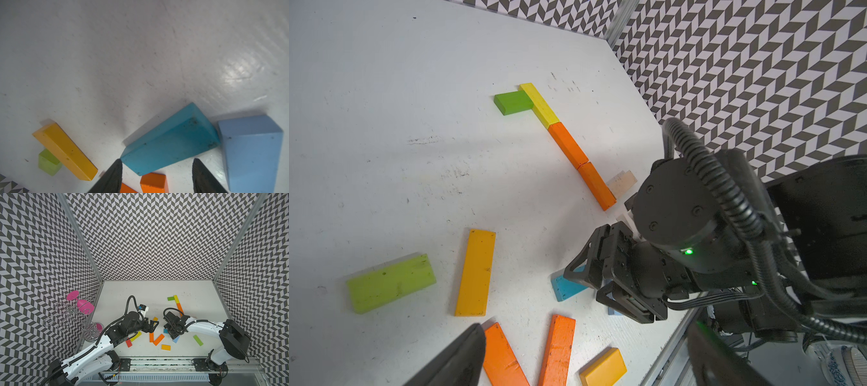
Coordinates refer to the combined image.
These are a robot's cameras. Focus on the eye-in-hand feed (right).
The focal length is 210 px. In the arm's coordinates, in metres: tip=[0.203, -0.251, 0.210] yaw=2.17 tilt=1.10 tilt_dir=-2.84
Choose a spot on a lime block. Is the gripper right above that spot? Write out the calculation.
Lime block: pixel (391, 282)
Where the gripper would land: (490, 338)
Offset right in the picture ~ -0.102 m
Offset up in the picture ~ 0.042 m
Picture right, in the arm's axes = (cos(yaw), sin(yaw)) = (cos(2.17), sin(2.17)) = (-0.564, 0.826)
Picture up, in the arm's axes = (-sin(yaw), cos(yaw)) = (-0.826, -0.564)
Move = offset right * picture right + offset up * picture up = -0.102 * (-0.564, 0.826) + 0.042 * (-0.826, -0.564) = (0.023, -0.108) m
Goal = tip + move = (0.203, -0.251) + (0.023, -0.108) = (0.226, -0.359) m
Distance to move = sqrt(0.023**2 + (-0.108)**2) = 0.110 m
Lined up (within 0.02 m)? 0.110 >= 0.02, so no
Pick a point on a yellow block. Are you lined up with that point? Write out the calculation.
Yellow block: pixel (475, 272)
Where the gripper would land: (490, 338)
Offset right in the picture ~ -0.030 m
Offset up in the picture ~ 0.059 m
Picture right, in the arm's axes = (cos(yaw), sin(yaw)) = (cos(2.17), sin(2.17)) = (-0.564, 0.826)
Picture up, in the arm's axes = (-sin(yaw), cos(yaw)) = (-0.826, -0.564)
Move = offset right * picture right + offset up * picture up = -0.030 * (-0.564, 0.826) + 0.059 * (-0.826, -0.564) = (-0.032, -0.058) m
Goal = tip + move = (0.203, -0.251) + (-0.032, -0.058) = (0.171, -0.309) m
Distance to move = sqrt((-0.032)**2 + (-0.058)**2) = 0.066 m
Lined up (within 0.02 m)? 0.066 >= 0.02, so no
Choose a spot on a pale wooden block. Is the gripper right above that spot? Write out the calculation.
Pale wooden block: pixel (622, 182)
Where the gripper would land: (490, 338)
Offset right in the picture ~ 0.212 m
Offset up in the picture ~ 0.267 m
Picture right, in the arm's axes = (cos(yaw), sin(yaw)) = (cos(2.17), sin(2.17)) = (-0.564, 0.826)
Picture up, in the arm's axes = (-sin(yaw), cos(yaw)) = (-0.826, -0.564)
Move = offset right * picture right + offset up * picture up = 0.212 * (-0.564, 0.826) + 0.267 * (-0.826, -0.564) = (-0.340, 0.025) m
Goal = tip + move = (0.203, -0.251) + (-0.340, 0.025) = (-0.137, -0.226) m
Distance to move = sqrt((-0.340)**2 + 0.025**2) = 0.341 m
Lined up (within 0.02 m)? 0.341 >= 0.02, so no
